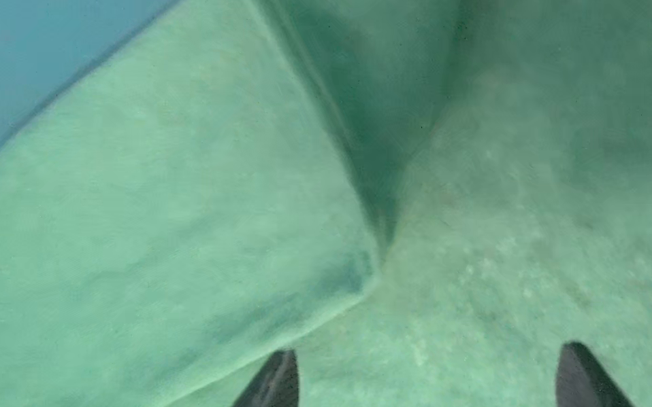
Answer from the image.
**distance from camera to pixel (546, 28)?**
Around 11.4 cm.

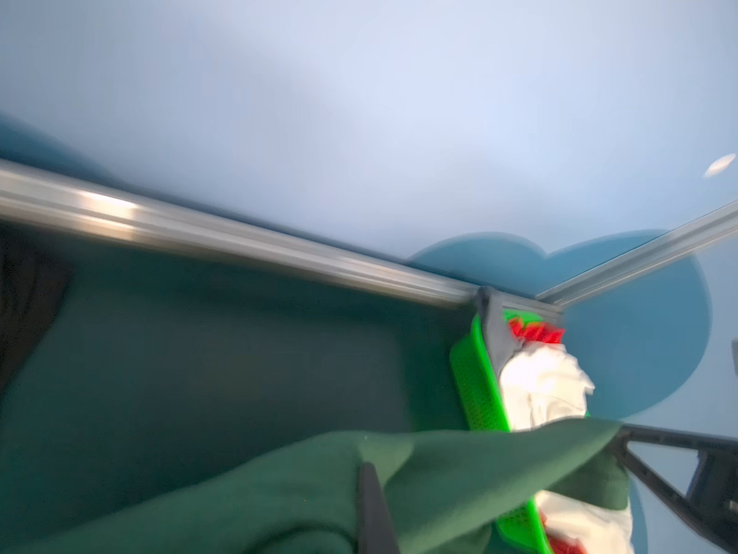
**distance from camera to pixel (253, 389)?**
Around 35.9 cm.

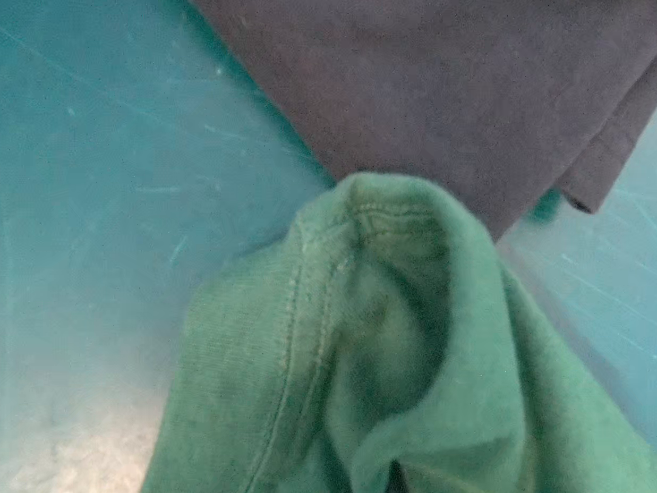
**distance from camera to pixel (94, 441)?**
Around 9.0 cm.

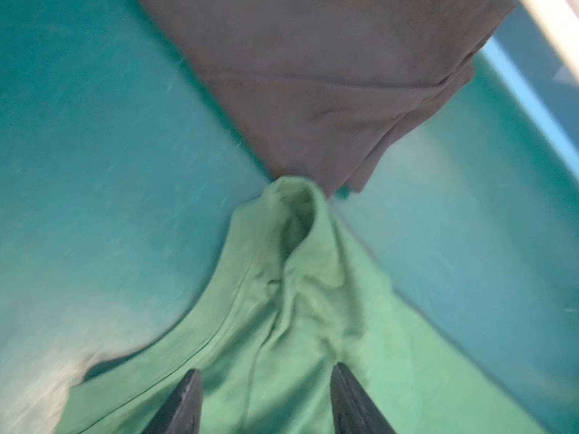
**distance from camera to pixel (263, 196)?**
Around 19.2 cm.

